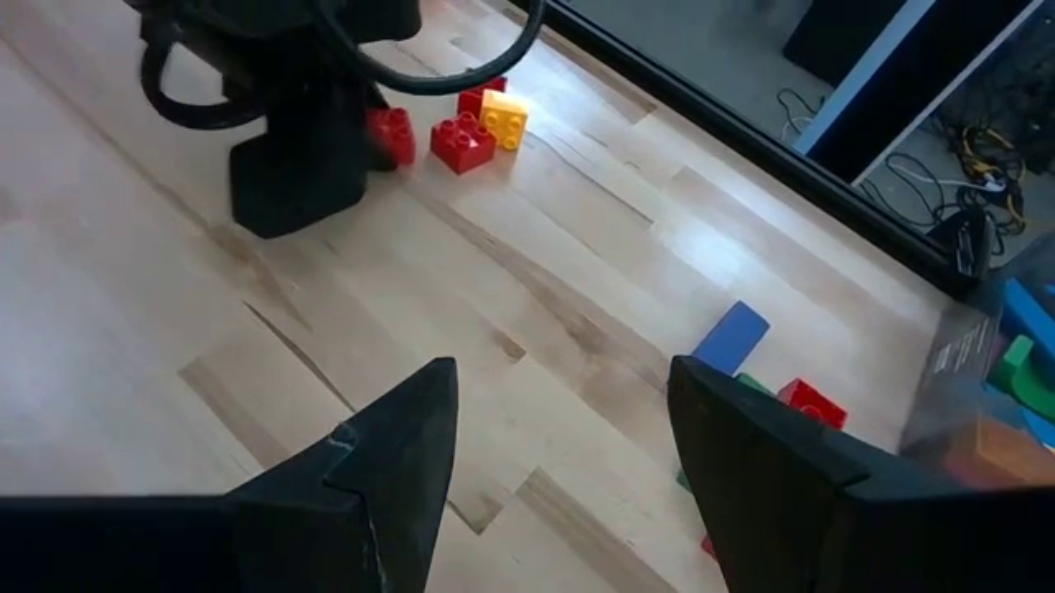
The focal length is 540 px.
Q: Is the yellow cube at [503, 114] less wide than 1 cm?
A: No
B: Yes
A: A
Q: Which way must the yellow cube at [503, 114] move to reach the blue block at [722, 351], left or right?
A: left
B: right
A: B
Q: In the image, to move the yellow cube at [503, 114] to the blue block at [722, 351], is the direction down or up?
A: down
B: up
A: A
